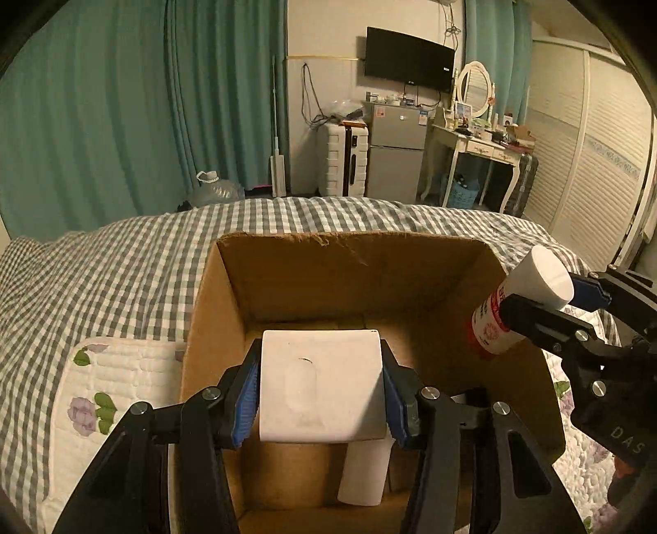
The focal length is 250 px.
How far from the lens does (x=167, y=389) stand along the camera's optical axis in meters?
0.19

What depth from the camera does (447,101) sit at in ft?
4.82

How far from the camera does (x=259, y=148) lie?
5.921ft

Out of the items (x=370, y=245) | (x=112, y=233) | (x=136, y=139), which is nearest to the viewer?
(x=370, y=245)

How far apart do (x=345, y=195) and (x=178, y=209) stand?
4.133 feet

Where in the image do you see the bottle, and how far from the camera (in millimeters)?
(494, 326), 116 millimeters

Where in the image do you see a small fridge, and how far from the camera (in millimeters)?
(396,160), 1545 millimeters

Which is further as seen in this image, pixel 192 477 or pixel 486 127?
pixel 486 127

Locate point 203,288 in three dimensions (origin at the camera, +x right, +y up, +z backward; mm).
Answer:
(-65, -4, -132)

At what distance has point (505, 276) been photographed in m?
0.16

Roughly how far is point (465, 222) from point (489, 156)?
1641 mm

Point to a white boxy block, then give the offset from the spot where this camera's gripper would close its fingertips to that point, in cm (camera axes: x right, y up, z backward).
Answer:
[320, 382], offset (0.1, -0.4, 3.9)

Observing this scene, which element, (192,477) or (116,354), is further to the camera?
(116,354)

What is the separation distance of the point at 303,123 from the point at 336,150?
0.50 metres

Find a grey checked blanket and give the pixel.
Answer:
(103, 279)

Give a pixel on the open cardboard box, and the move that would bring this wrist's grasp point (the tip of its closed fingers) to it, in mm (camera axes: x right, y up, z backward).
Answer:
[353,263], offset (26, 48, -54)

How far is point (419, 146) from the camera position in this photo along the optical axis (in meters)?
1.49

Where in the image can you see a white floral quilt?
(107, 390)

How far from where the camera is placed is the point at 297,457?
0.17 m

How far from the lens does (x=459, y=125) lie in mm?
1393

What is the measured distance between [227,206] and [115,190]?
1.12 m

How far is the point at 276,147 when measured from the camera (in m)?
1.79

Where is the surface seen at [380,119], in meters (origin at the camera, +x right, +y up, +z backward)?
(0.390, 1.027, -1.333)
